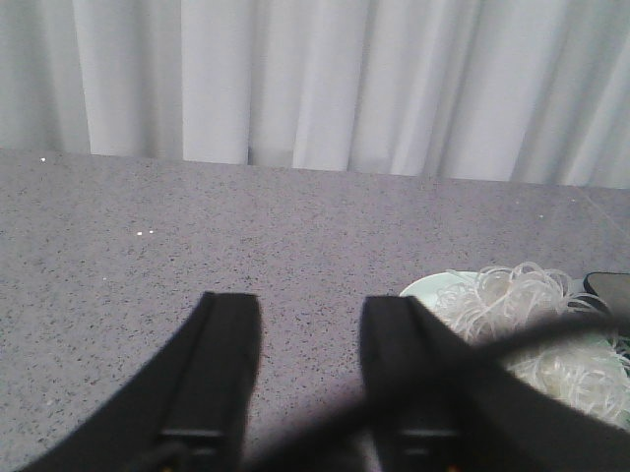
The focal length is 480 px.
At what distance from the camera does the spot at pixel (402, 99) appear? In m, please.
Approximately 0.665 m.
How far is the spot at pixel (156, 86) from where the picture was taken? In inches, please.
Approximately 26.1 in.
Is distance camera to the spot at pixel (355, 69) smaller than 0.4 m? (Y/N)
N.
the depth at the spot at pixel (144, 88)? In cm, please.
Approximately 66.0 cm.
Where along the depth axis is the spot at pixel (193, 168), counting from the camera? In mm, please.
Approximately 663 mm.
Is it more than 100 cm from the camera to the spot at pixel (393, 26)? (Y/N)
N.
